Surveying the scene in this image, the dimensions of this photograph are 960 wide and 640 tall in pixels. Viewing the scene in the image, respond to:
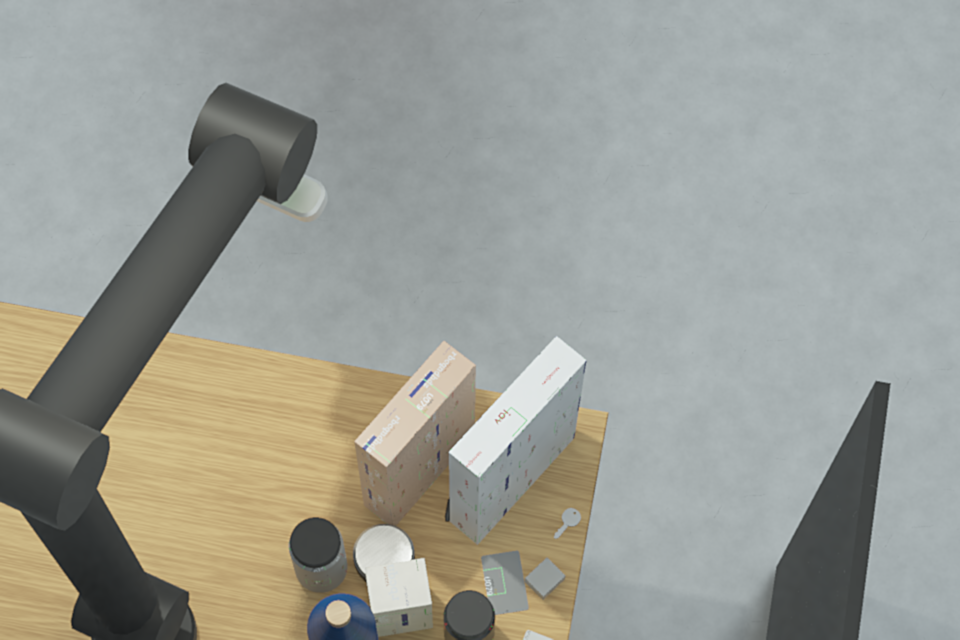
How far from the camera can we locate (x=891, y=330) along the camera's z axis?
3.787 meters

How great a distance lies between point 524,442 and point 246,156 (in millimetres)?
573

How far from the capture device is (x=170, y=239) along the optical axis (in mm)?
2324

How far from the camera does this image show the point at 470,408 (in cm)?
288.5

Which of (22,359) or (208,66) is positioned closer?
(22,359)

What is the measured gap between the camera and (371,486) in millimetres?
2846

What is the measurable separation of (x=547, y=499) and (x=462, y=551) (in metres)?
0.142

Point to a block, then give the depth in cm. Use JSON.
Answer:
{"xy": [544, 578], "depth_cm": 291.9}

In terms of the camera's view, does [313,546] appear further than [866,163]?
No

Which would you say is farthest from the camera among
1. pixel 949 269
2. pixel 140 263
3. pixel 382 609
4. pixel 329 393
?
pixel 949 269

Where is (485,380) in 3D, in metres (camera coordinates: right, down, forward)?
(0.010, 0.107, 3.746)

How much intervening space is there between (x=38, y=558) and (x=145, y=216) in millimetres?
1051

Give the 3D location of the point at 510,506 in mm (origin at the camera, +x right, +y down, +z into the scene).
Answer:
(43, 262, 2966)

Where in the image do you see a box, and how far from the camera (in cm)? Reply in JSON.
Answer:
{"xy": [416, 434], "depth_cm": 272.0}

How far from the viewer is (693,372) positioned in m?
3.754

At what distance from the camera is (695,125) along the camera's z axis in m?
3.935

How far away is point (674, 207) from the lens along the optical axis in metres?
3.873

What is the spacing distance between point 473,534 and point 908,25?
5.299 ft

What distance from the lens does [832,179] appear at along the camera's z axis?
12.783 ft
